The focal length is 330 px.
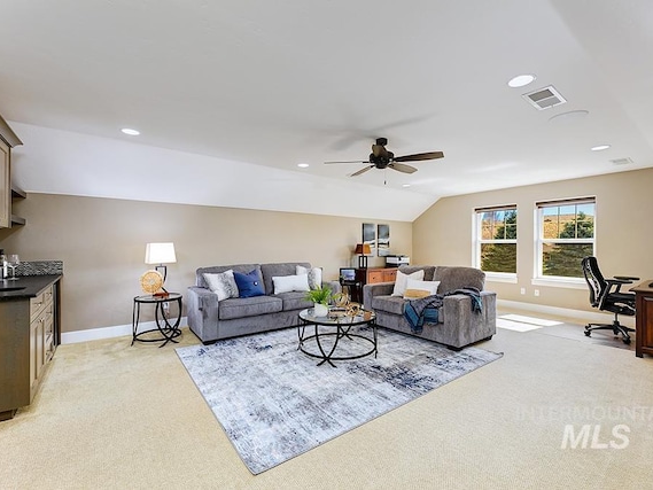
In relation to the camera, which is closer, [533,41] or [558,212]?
[533,41]

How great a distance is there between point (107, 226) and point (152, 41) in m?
3.27

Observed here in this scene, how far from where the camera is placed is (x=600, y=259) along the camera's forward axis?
5577mm

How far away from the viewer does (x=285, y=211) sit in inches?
240

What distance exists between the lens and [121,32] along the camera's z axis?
181 centimetres

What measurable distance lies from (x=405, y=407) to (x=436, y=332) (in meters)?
1.68

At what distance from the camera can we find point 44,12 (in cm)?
163

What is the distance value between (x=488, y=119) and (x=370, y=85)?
1.39 metres

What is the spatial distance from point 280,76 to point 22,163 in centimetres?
336

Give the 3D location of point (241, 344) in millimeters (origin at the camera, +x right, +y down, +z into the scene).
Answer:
(-1064, 1245, 4050)

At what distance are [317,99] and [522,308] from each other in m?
5.91

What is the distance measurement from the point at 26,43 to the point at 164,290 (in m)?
3.27

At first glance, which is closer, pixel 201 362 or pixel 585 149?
pixel 201 362

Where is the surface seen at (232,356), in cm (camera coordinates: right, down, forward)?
(-106, 125, 365)

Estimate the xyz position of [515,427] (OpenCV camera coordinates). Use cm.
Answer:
(131, 127, 231)

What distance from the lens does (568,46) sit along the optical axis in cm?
194

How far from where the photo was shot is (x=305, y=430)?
222cm

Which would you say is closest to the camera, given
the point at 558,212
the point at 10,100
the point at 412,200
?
the point at 10,100

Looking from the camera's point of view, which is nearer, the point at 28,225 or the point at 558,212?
the point at 28,225

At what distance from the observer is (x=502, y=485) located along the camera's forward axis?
1.75 m

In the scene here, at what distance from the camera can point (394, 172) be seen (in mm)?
5392

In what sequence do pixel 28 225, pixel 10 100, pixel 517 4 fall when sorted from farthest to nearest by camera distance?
pixel 28 225 → pixel 10 100 → pixel 517 4

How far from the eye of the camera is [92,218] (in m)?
4.24
